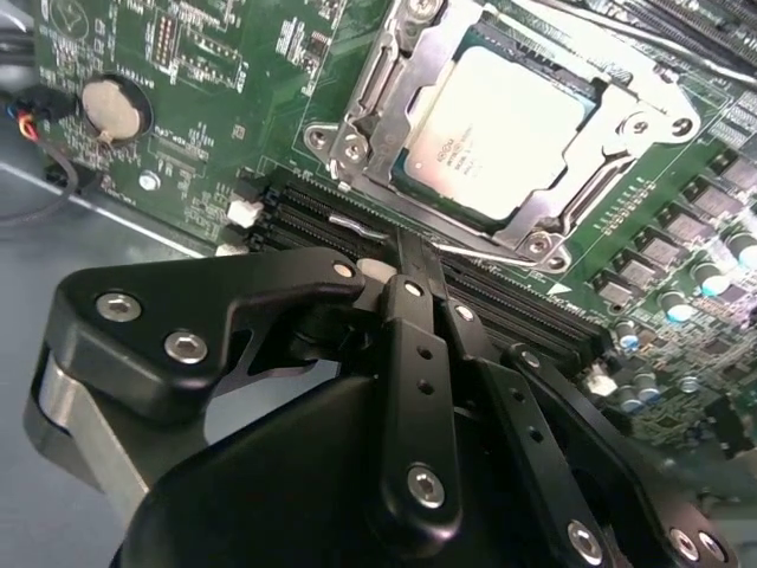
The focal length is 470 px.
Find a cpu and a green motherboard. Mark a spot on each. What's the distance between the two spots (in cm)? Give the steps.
Cpu: pixel (497, 124), depth ≈ 13.7 cm
Green motherboard: pixel (202, 178), depth ≈ 17.4 cm
Difference across the image ≈ 10.0 cm
Depth difference = 17.4 - 13.7 = 3.7 cm
Total distance = √(difference across the image² + depth difference²) = √(10.0² + 3.7²) = 10.7 cm
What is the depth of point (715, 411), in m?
0.198
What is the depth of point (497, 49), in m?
0.127
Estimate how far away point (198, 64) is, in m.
0.149
